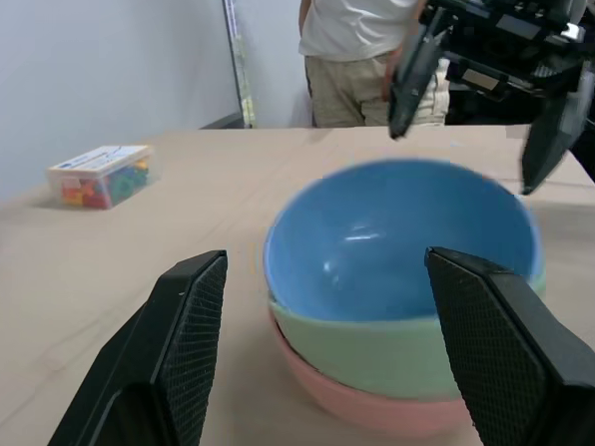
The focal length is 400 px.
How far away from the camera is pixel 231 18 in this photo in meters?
1.281

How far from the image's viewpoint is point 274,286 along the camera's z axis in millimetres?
192

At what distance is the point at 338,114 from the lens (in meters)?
1.010

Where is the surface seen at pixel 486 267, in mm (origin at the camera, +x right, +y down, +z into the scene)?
(38, 9, 80)

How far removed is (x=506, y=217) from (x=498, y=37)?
93 mm

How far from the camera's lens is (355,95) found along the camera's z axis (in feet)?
3.243

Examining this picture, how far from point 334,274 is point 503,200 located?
4.02 inches

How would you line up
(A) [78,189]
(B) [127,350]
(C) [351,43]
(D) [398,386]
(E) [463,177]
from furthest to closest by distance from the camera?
1. (C) [351,43]
2. (A) [78,189]
3. (E) [463,177]
4. (D) [398,386]
5. (B) [127,350]

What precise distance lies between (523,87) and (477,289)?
0.183 meters

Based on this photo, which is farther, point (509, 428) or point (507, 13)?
point (507, 13)

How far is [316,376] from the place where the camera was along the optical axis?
179 mm

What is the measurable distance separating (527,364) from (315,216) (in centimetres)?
18.4

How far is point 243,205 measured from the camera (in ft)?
1.634

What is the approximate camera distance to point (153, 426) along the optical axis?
60mm

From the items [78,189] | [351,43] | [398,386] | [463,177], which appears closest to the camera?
[398,386]

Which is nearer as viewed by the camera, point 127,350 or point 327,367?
point 127,350

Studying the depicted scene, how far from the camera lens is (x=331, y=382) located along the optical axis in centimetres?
17.3

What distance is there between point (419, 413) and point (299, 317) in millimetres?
64

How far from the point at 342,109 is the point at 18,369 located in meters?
0.883

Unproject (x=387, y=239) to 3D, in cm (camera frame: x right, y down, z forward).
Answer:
(5.7, 1.1, 25.0)

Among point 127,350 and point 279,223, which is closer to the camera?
point 127,350

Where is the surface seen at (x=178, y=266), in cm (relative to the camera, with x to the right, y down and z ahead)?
(-2.6, 1.0, 8.8)

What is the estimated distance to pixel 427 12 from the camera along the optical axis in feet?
0.701
